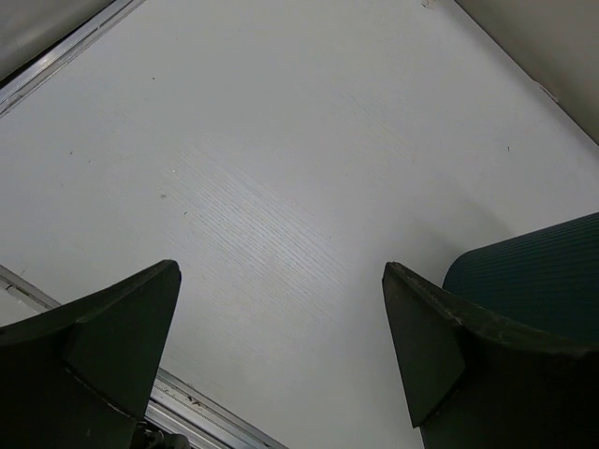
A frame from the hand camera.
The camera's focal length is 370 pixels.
**Question:** Looking at this photo, is the surface at (x=452, y=375) farther from the camera than the surface at (x=179, y=49)? True or false?
**Answer:** false

**Question:** Now determine: the surface at (x=474, y=115) or the surface at (x=250, y=276), which is farther from the camera? Reply in plain English.
**Answer:** From the camera's viewpoint, the farther of the surface at (x=474, y=115) and the surface at (x=250, y=276) is the surface at (x=474, y=115).

**Question:** From the camera, how far is the surface at (x=212, y=282), in inches? Reply in plain English.
**Answer:** The scene depth at the surface at (x=212, y=282) is 14.5 in.

**Question:** Depth estimate for the surface at (x=425, y=263), please. I need it in inches. Reply in plain English.
**Answer:** The camera sees the surface at (x=425, y=263) at a depth of 18.4 in.

**Question:** How far is the surface at (x=425, y=263) from the surface at (x=179, y=49), in inches? Reply in plain English.
**Answer:** The vector from the surface at (x=425, y=263) to the surface at (x=179, y=49) has a length of 15.3 in.

